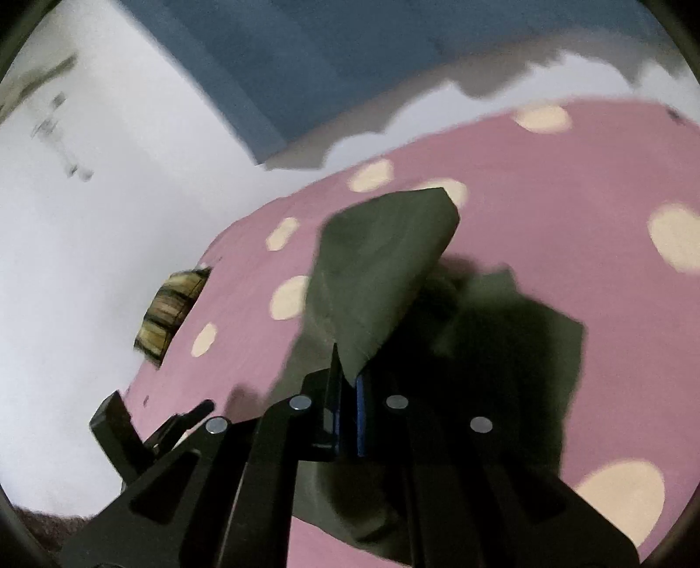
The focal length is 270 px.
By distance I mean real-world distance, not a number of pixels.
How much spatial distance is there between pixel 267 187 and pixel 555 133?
982 mm

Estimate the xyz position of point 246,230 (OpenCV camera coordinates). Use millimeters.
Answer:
(-346, -182, 845)

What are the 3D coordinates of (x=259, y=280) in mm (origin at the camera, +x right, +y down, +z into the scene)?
(-204, -10, 587)

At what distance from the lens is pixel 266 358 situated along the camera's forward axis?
0.404 meters

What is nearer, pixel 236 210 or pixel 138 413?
pixel 138 413

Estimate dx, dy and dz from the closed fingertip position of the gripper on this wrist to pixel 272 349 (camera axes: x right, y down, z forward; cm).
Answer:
(-12.4, 6.7, 28.0)

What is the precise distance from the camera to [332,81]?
50.4 cm

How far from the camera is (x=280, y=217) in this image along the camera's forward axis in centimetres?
70.4

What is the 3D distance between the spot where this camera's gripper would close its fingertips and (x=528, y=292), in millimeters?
204

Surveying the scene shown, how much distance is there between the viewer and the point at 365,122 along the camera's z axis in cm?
66.8

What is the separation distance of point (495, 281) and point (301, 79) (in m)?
0.627

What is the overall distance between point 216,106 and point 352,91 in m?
0.469

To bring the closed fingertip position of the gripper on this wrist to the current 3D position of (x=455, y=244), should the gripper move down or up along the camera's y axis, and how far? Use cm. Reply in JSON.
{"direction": "up", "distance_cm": 8.7}

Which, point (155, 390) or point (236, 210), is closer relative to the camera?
point (155, 390)

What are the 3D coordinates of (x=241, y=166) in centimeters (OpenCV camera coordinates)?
(-42.9, -46.8, 93.7)

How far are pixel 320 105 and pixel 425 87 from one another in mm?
270

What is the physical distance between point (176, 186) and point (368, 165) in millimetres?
1069

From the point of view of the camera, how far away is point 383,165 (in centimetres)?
51.6

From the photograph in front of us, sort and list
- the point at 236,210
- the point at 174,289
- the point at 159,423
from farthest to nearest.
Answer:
the point at 236,210 → the point at 174,289 → the point at 159,423

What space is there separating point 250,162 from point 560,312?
1.039 m

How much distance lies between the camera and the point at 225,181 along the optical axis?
102.4cm

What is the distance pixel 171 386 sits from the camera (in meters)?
0.567

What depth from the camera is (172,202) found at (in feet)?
3.515

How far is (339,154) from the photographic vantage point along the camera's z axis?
2.588 feet

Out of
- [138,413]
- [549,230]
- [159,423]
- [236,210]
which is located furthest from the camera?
[236,210]

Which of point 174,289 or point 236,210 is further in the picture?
point 236,210

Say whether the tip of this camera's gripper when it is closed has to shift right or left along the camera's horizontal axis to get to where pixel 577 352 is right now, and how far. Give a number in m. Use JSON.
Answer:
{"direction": "right", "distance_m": 0.186}
